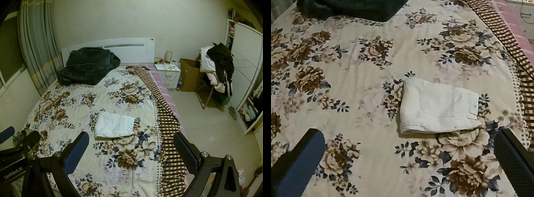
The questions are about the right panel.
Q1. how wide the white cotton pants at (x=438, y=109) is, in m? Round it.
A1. Roughly 0.37 m.

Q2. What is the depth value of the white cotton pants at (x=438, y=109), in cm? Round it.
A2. Maybe 92 cm.

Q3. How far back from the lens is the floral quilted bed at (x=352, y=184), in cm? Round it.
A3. 69 cm.

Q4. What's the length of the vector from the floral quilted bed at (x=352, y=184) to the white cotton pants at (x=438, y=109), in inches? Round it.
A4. Close to 20 in.

